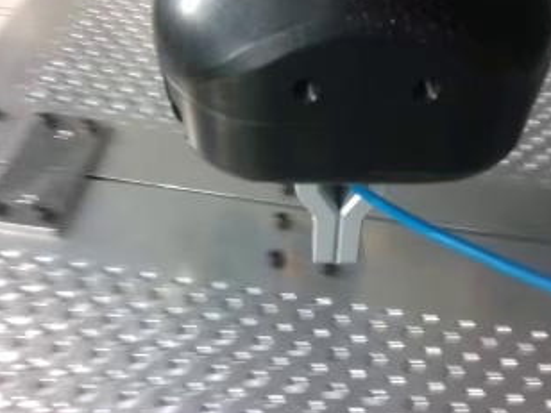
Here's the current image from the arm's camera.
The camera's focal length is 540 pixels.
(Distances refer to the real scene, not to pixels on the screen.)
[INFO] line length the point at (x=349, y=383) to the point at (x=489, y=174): 0.19 m.
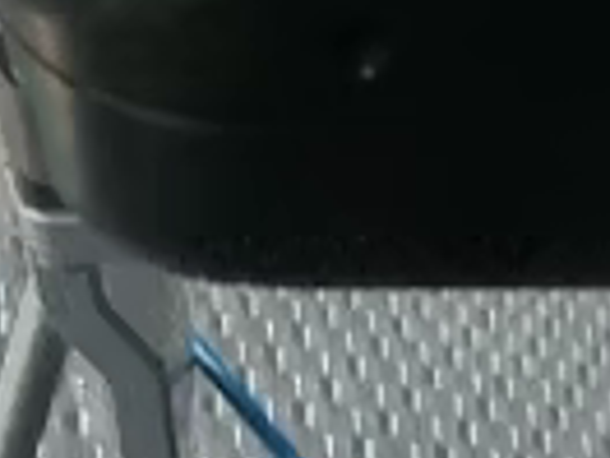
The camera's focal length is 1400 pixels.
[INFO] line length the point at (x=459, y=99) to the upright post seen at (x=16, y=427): 0.23 m.
